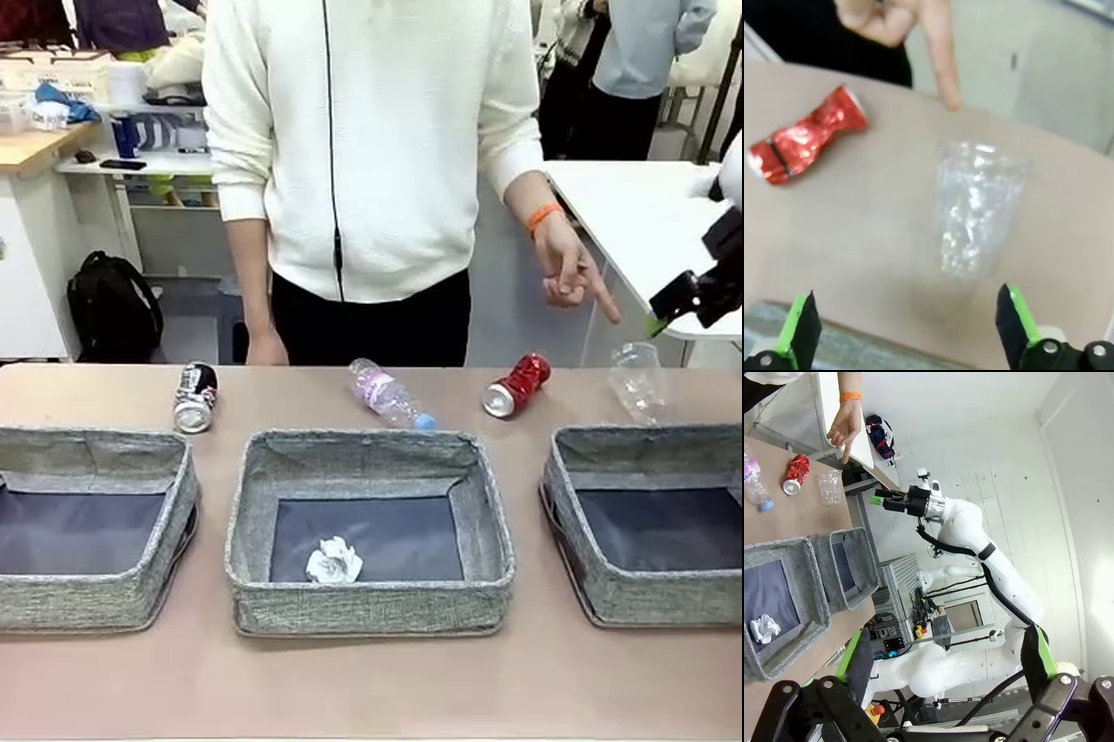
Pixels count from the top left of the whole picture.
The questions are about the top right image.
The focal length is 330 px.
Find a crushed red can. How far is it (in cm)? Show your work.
Location: (805, 138)
Opposite edges: (755, 173), (860, 103)
Size in pixels = √((860 - 755)² + (173 - 103)²) = 126 px
Physical size ≈ 12.4 cm
Distance from the camera = focal length · physical size / size in pixels = 330 · 12.4 / 126 = 32.5 cm
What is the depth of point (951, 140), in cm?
33.1
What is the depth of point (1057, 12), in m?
1.238
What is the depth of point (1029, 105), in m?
1.219
